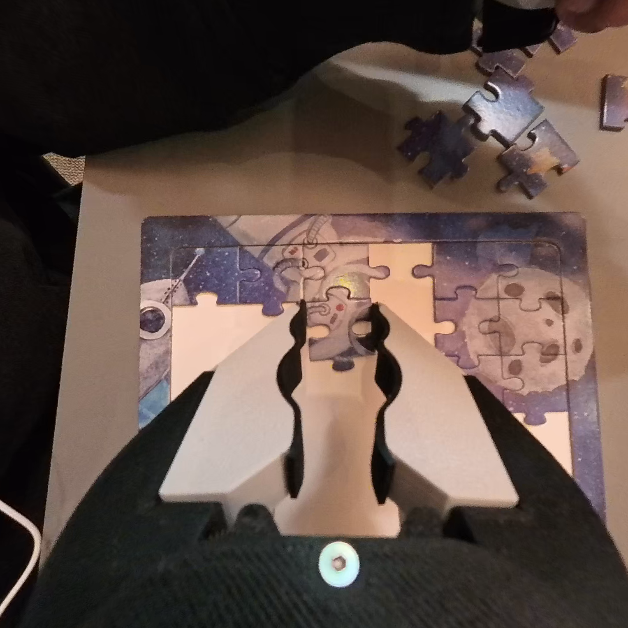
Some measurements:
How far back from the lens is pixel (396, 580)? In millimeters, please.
44mm
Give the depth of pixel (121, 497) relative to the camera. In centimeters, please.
6.4cm
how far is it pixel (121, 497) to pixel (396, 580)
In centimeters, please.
5.2cm
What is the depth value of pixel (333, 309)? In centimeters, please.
16.0cm
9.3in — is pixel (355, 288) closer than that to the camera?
yes
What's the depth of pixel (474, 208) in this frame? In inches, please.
6.4in
